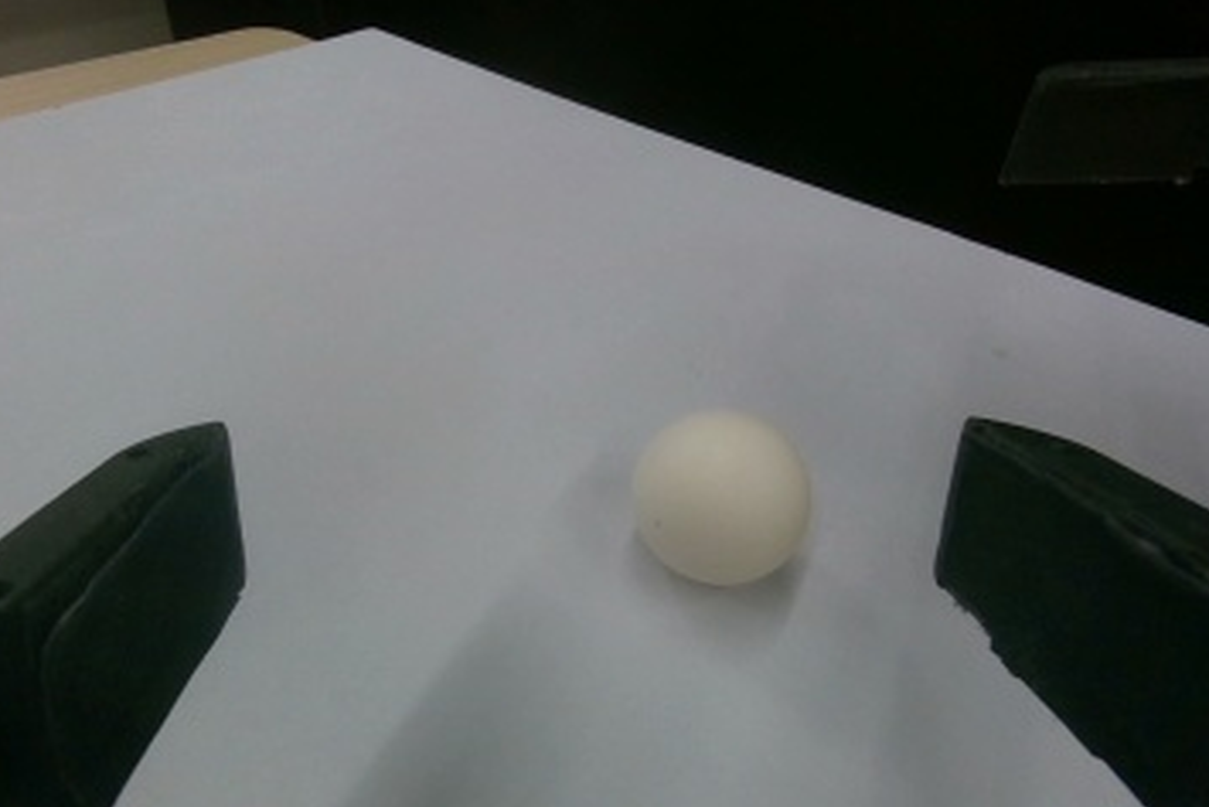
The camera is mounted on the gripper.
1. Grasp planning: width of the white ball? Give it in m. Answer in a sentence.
I'd say 0.037 m.
